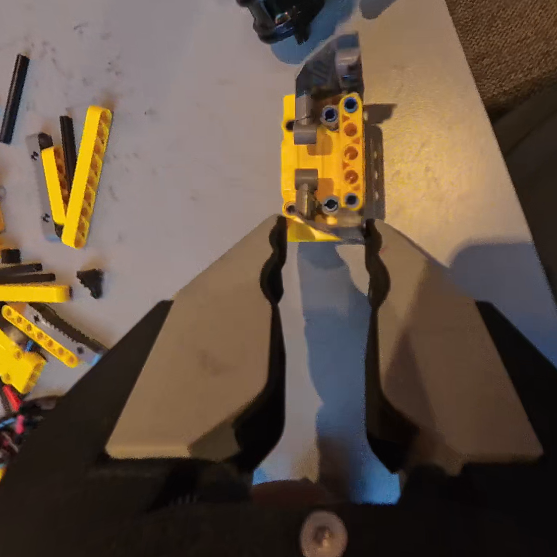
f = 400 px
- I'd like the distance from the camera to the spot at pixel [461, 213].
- 14.6cm from the camera.
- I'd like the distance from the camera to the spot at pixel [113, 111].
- 20.6cm from the camera.
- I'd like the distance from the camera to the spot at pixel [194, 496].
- 7.0cm from the camera.
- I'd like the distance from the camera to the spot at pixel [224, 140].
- 18.3cm from the camera.
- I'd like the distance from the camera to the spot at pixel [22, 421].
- 24.5cm from the camera.
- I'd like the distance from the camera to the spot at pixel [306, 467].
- 18.6cm from the camera.
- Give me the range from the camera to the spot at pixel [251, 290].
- That's 9.9cm.
